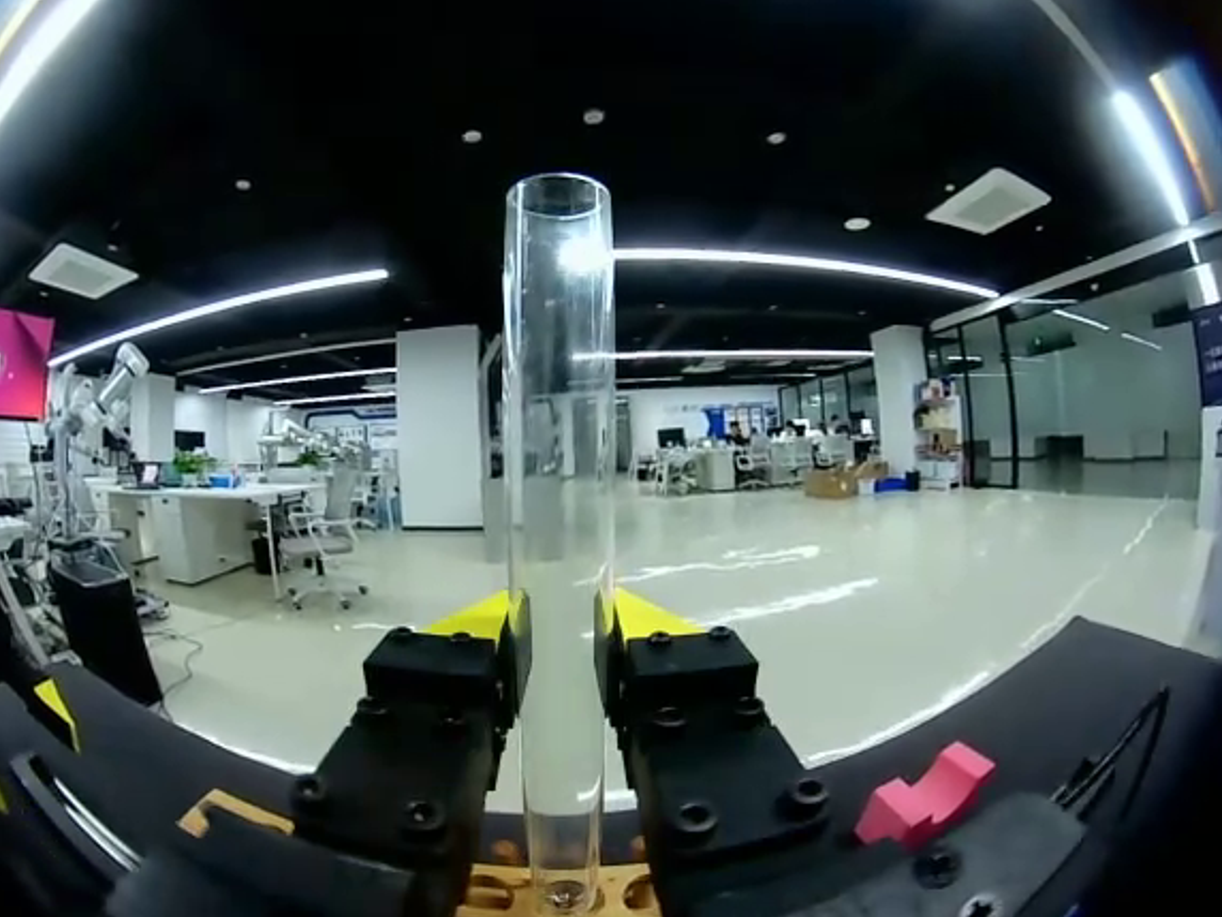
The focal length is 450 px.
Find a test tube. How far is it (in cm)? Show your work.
Pixel: (556, 251)
Opposite edges: (509, 546), (614, 546)
Size in the image = 614 - 509 = 105 px
Physical size ≈ 2.2 cm
Distance from the camera = focal length × physical size / size in the image = 450 × 2.2 / 105 = 9.4 cm
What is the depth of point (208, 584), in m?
2.443
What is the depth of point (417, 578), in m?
3.131
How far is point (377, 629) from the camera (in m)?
2.195
